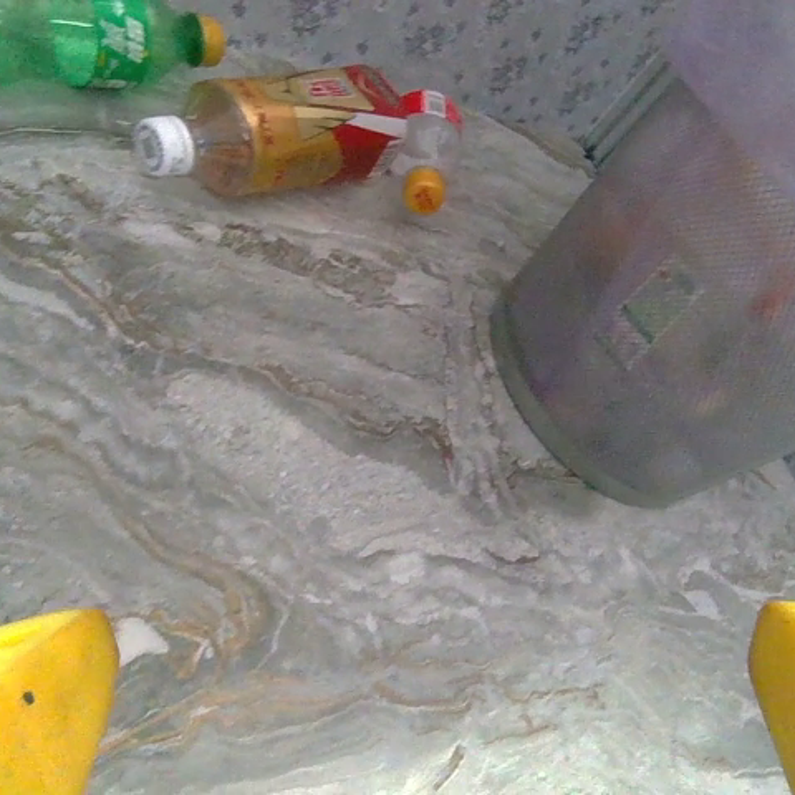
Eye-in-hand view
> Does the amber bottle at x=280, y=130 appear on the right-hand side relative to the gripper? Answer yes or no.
no
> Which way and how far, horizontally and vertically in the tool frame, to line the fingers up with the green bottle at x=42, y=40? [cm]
Aligning the claw with the green bottle at x=42, y=40 in the end effector's frame takes 20.2 centimeters to the left and 9.6 centimeters up.
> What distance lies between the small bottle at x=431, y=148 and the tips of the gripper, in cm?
44.4 centimeters away.
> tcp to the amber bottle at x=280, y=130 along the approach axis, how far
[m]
0.332 meters in the pointing direction.
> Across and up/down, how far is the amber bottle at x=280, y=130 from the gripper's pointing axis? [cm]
You'd move 8.5 centimeters to the left and 5.1 centimeters up.
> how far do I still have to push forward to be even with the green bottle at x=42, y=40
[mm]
Approx. 312 millimeters.
